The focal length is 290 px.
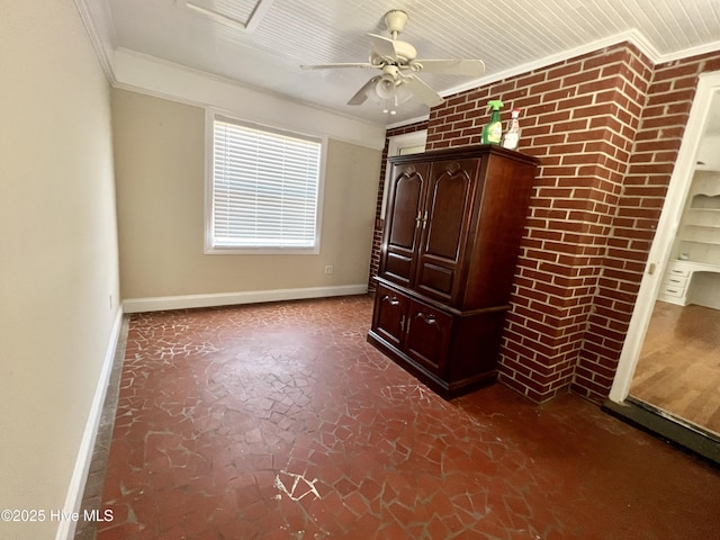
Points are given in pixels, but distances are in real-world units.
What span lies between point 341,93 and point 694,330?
18.1 ft

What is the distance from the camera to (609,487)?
1529mm

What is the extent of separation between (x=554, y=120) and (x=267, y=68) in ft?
8.07

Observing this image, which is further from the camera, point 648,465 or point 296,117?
point 296,117

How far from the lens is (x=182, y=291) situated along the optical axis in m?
3.34

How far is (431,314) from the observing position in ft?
7.50

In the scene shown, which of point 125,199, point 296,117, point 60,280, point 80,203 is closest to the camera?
point 60,280

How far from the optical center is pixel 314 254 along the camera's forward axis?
13.5ft

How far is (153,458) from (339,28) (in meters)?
2.78

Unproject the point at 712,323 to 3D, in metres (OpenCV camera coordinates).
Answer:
(5.29, 0.80, 4.38)

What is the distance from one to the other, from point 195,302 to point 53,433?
2.54m

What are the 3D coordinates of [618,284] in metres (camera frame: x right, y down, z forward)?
(1.89, 0.10, 2.14)

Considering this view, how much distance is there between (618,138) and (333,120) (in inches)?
118

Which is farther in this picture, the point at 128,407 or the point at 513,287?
the point at 513,287

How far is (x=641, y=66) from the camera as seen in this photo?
190 centimetres

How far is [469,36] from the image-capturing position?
6.48ft

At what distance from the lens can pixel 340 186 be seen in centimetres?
411

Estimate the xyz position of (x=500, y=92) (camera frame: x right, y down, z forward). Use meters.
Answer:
(1.16, -1.47, 2.41)

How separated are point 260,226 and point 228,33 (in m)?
1.96

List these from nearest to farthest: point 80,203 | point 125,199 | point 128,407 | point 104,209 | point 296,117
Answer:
point 80,203
point 128,407
point 104,209
point 125,199
point 296,117

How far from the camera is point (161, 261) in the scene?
317cm

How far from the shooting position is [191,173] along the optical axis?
10.3 ft

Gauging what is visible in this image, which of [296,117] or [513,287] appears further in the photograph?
[296,117]
